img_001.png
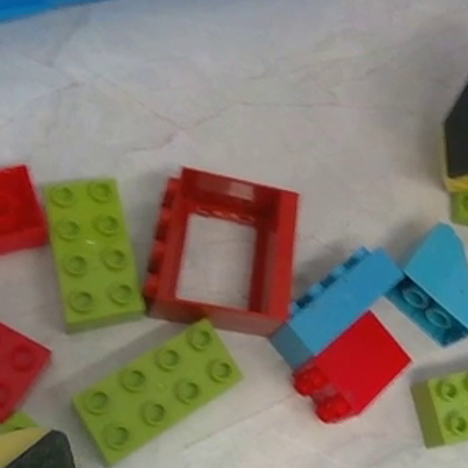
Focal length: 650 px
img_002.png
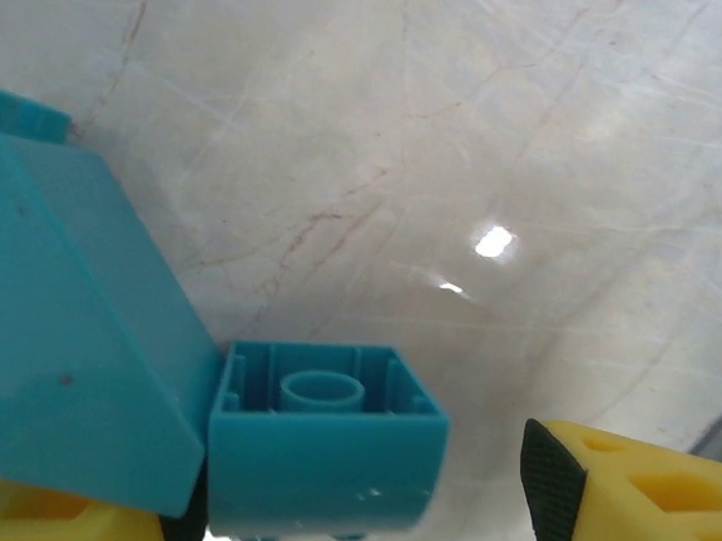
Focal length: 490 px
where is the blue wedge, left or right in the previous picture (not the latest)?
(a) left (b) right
(b)
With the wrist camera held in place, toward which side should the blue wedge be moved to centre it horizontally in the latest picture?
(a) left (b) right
(b)
